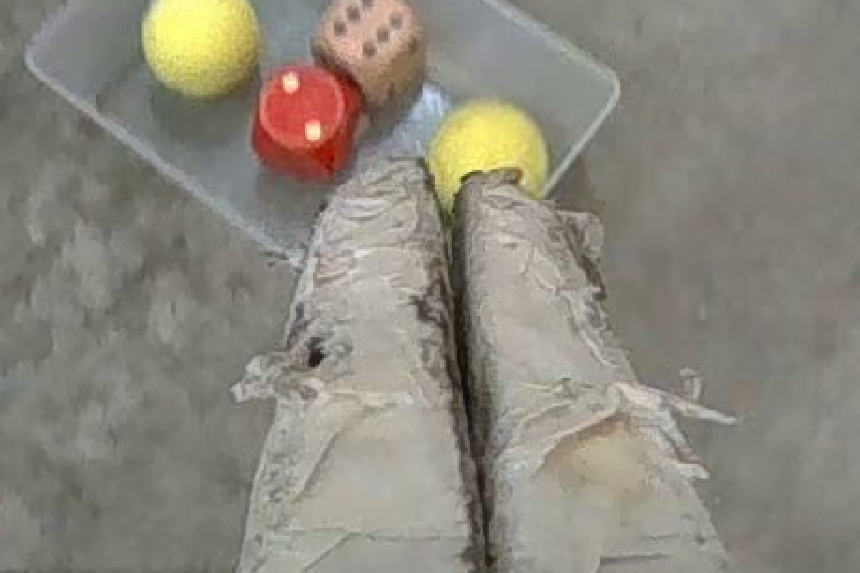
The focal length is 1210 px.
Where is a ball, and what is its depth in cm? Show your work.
Location: (197, 19)
Opposite edges: (141, 35), (261, 35)
Span in the image = 261 − 141 = 120 px
Real span ≈ 6.6 cm
Depth = focal length × real span / span in the image = 1210 × 6.6 / 120 = 66.5 cm
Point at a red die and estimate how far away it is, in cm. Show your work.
Location: (306, 118)
Opposite edges: (292, 174), (319, 65)
Span in the image = √((319 − 292)² + (174 − 65)²) = 112 px
Real span ≈ 6.0 cm
Depth = focal length × real span / span in the image = 1210 × 6.0 / 112 = 64.8 cm
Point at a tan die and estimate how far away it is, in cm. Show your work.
Location: (373, 38)
Opposite edges: (332, 4), (419, 81)
Span in the image = √((419 − 332)² + (81 − 4)²) = 116 px
Real span ≈ 6.4 cm
Depth = focal length × real span / span in the image = 1210 × 6.4 / 116 = 66.8 cm
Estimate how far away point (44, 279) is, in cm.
67.8
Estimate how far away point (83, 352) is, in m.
0.67
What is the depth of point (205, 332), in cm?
66.4
